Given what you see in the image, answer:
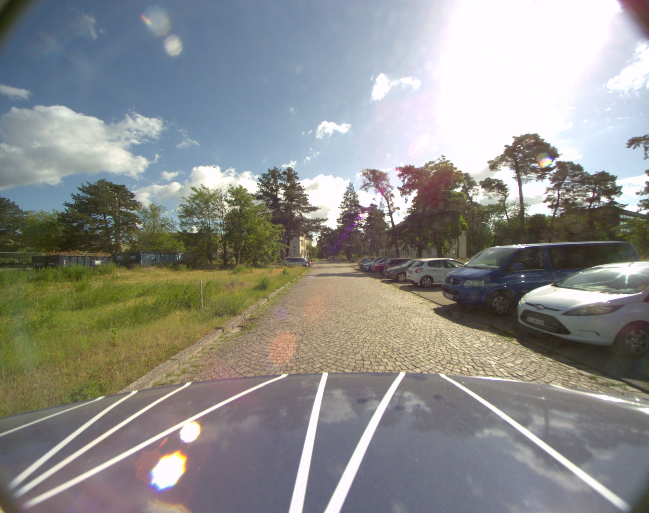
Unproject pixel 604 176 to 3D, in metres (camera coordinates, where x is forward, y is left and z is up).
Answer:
(43.75, -53.41, 15.85)

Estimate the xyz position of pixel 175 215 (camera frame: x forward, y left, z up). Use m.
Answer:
(27.09, 17.86, 5.24)

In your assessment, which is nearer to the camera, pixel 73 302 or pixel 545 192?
pixel 73 302

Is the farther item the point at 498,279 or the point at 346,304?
the point at 346,304

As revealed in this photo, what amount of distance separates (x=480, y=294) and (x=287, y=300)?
6365mm

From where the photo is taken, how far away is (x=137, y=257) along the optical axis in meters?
20.6

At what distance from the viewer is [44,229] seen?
51110 millimetres

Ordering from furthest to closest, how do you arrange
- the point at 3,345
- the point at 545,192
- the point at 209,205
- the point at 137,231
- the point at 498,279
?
the point at 545,192, the point at 137,231, the point at 209,205, the point at 498,279, the point at 3,345

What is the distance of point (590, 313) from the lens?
153 inches

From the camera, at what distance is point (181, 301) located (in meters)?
6.16

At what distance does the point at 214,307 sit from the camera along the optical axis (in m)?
6.37

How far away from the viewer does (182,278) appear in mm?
16348

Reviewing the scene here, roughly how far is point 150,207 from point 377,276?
182ft

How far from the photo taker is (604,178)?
4378 centimetres

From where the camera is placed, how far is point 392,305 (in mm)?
8172

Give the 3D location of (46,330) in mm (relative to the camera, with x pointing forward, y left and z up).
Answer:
(4541, 5565, -1425)

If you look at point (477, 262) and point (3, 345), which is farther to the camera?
point (477, 262)

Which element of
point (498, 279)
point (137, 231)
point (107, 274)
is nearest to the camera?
point (498, 279)

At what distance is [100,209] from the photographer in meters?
46.6

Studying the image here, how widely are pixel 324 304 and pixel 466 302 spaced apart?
4318mm

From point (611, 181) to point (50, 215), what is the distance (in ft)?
384

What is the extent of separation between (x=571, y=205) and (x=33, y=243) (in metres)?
115

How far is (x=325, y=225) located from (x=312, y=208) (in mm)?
5093
